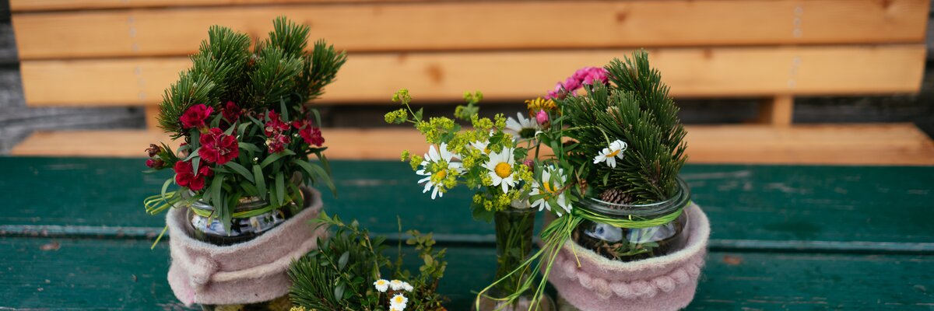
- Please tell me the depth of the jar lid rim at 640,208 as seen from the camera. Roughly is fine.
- ~646 mm
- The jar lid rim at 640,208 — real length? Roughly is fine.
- ~83 mm
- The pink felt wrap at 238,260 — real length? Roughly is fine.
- ~125 mm
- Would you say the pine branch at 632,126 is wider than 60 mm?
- yes
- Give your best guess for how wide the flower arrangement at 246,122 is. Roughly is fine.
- ~142 mm
